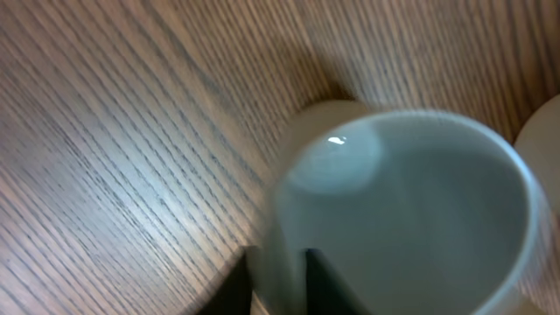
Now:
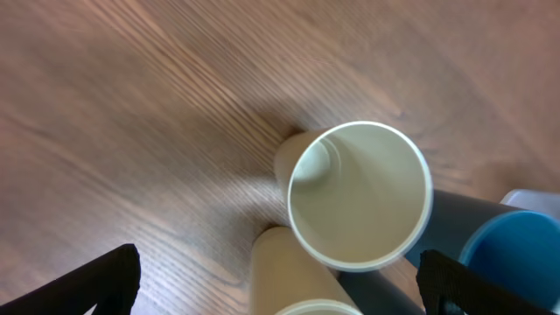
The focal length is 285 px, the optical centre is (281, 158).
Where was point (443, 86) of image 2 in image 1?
out of view
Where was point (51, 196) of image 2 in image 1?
[53, 25]
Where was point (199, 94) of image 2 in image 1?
out of view
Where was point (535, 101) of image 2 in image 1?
out of view
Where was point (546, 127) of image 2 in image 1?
out of view
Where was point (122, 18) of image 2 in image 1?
out of view
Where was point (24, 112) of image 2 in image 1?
out of view
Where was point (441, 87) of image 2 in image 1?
out of view
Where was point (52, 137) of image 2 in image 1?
out of view
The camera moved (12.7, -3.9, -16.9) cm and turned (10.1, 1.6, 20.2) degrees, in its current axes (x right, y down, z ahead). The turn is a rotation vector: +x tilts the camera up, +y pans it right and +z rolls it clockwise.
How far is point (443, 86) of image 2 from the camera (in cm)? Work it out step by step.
Same point in image 1: out of view, so can't triangulate
Depth: about 35.2 cm
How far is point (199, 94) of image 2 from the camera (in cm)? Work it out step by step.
Same point in image 1: out of view, so can't triangulate
Depth: about 31.1 cm
